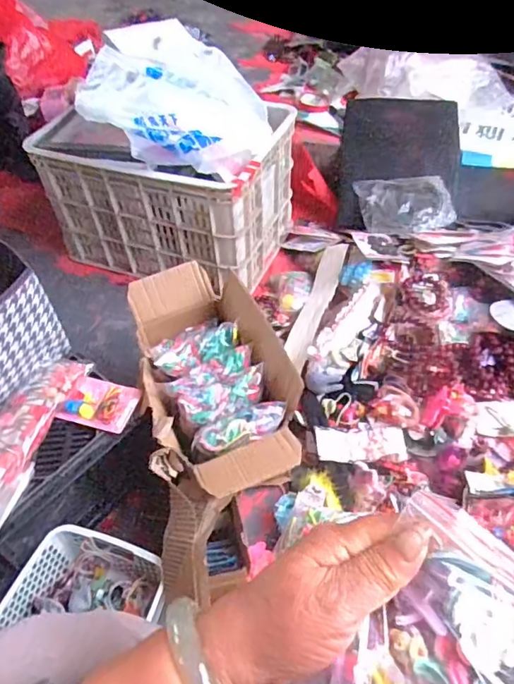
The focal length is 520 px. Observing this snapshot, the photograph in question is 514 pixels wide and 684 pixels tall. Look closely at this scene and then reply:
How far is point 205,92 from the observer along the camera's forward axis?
3.454ft

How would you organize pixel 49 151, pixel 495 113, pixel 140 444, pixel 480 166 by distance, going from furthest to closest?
pixel 495 113, pixel 480 166, pixel 49 151, pixel 140 444

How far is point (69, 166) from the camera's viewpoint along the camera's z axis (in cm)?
108.0

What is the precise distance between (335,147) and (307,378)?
68.1 cm

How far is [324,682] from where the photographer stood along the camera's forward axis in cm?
25.1

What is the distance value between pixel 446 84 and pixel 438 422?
3.182 feet

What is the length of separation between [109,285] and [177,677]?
1.092 meters

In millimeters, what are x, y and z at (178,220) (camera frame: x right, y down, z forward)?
(-161, -249, 1072)

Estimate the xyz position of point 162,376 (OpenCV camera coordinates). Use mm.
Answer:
(-157, 58, 875)

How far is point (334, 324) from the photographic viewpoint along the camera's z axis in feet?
3.309

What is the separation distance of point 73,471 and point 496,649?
61.7cm

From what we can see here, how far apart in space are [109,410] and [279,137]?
0.692 meters

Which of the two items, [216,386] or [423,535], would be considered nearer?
[423,535]

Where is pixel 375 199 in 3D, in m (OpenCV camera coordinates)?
(0.279, -0.337, 1.237)

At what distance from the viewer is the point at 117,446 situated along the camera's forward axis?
0.773 m

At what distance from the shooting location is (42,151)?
3.546 ft

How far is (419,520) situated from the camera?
0.840ft

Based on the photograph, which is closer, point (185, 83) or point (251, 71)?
point (185, 83)

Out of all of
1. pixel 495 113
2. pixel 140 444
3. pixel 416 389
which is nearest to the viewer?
pixel 140 444

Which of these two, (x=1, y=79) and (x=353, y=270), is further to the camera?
(x=1, y=79)

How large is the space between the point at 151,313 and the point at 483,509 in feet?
1.950

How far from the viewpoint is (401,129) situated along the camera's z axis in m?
1.325

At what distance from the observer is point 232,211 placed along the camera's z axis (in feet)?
3.320
